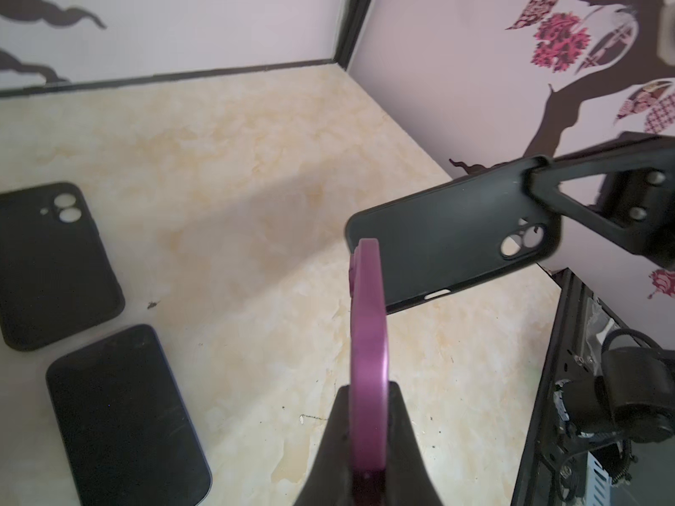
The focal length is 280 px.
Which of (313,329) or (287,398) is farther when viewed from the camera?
(313,329)

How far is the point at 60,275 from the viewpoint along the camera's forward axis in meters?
0.28

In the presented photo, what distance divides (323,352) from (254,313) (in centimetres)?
8.6

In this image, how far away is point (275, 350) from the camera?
0.31m

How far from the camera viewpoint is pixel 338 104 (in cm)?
59.2

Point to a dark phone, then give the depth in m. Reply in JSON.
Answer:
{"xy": [125, 416], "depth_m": 0.246}

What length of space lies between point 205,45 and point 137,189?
0.999ft

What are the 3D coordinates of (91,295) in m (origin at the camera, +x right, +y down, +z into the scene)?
(-0.221, 0.035, 0.281)

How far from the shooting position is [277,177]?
0.43 m

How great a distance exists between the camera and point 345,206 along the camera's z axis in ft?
1.48

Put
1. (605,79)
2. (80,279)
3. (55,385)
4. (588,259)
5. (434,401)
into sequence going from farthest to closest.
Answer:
1. (588,259)
2. (605,79)
3. (434,401)
4. (80,279)
5. (55,385)

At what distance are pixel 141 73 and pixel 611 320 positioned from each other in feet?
3.16

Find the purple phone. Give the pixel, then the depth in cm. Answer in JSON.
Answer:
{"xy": [368, 315], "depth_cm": 6.4}

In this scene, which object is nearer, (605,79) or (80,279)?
(80,279)

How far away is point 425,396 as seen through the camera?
0.34 m

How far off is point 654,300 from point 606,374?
1.141 ft

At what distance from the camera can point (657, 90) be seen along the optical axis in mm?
391

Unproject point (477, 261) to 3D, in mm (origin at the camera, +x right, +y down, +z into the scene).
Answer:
(102, 6, 196)

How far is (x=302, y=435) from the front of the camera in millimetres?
281
